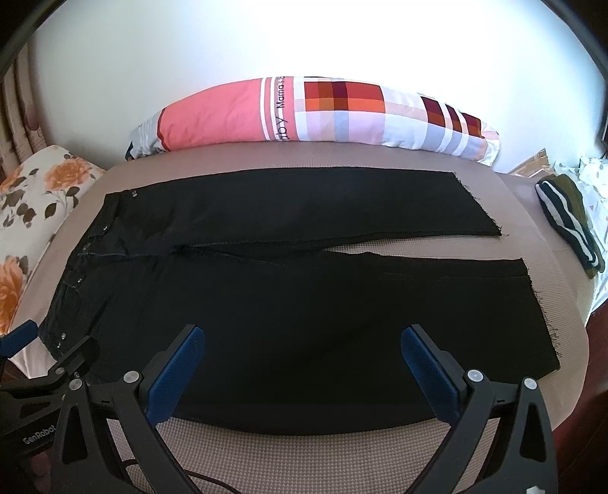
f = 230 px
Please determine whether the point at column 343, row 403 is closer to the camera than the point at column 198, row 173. Yes
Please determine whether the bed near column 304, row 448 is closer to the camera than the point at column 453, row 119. Yes
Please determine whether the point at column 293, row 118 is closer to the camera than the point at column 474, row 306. No
